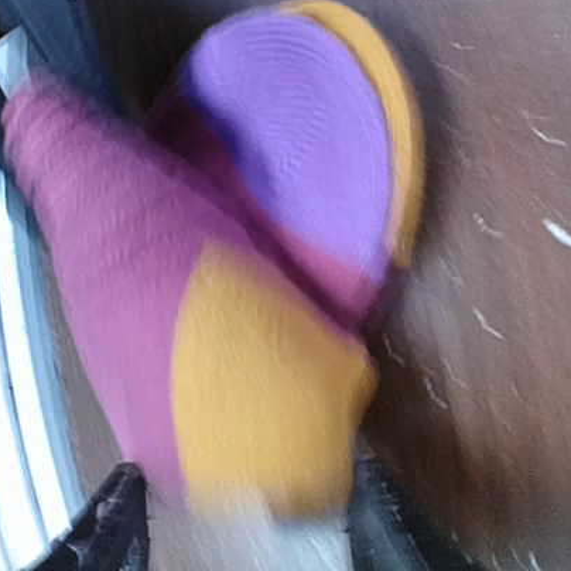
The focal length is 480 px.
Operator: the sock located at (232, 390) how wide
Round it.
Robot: 4 cm.
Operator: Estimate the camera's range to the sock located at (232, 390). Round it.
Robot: 8 cm.
